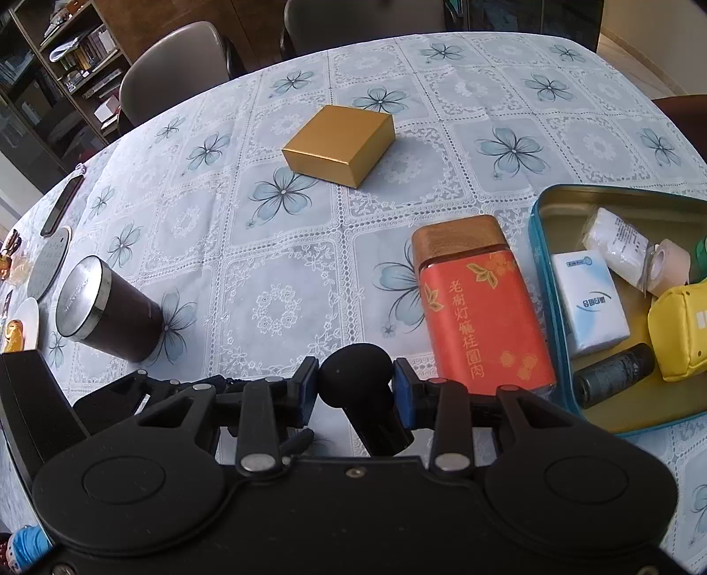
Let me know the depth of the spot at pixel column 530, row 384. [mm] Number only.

152

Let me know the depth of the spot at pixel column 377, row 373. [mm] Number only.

134

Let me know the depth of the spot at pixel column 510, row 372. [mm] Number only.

158

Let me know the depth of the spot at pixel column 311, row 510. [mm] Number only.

45

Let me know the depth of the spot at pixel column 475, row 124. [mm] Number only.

331

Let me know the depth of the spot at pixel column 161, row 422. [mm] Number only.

71

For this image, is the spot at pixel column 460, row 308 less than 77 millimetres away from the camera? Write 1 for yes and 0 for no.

0

